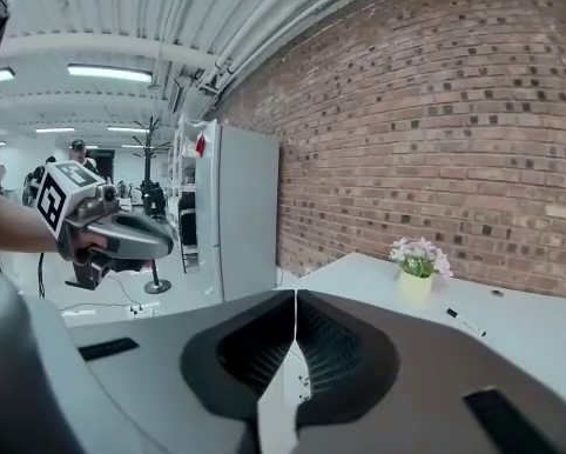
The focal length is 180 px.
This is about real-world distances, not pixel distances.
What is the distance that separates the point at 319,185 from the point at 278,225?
0.603m

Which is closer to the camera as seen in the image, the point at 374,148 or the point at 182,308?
the point at 374,148

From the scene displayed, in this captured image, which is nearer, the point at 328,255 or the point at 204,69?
the point at 328,255

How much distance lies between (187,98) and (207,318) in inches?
156.58

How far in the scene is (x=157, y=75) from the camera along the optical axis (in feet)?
6.775

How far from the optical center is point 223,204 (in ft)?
4.048

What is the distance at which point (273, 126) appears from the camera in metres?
1.534

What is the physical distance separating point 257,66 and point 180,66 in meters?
1.453

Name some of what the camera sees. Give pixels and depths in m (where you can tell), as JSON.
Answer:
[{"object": "marker", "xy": [466, 322]}, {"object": "flowers", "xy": [417, 261], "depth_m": 0.512}]

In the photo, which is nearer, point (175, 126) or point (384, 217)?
point (384, 217)

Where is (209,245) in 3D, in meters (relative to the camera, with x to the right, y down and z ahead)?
(-0.553, 0.144, 1.309)

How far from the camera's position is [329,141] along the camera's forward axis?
1.059 metres

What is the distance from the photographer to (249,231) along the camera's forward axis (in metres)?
1.439

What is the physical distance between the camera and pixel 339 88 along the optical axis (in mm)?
911

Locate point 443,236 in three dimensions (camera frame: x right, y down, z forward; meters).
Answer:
(0.722, 0.066, 0.631)

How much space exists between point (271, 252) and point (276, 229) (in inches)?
8.25

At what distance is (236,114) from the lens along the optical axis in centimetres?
218.1

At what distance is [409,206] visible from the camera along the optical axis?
74.1cm
